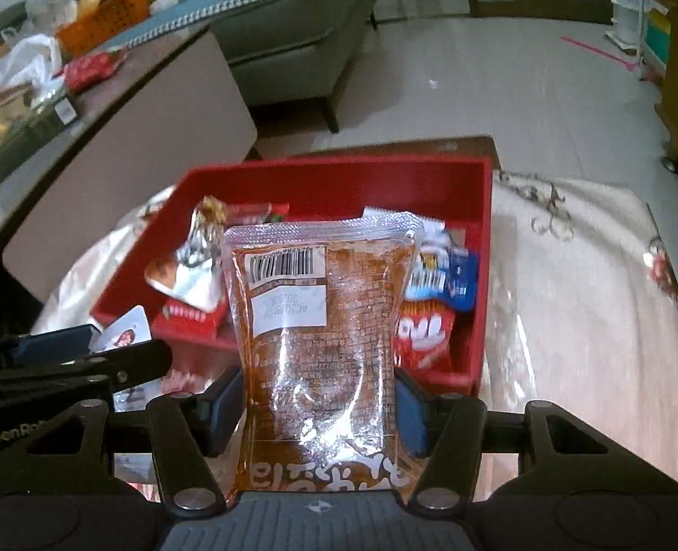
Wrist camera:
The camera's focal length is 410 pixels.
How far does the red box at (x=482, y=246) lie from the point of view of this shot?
23.6 cm
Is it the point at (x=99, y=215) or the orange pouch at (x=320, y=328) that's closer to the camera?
The orange pouch at (x=320, y=328)
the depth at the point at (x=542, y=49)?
111.1 cm
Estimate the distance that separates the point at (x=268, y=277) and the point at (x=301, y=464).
6.8 cm
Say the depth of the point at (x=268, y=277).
15.1 cm
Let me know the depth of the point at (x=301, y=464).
11.9 cm
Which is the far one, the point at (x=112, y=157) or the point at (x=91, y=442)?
The point at (x=112, y=157)
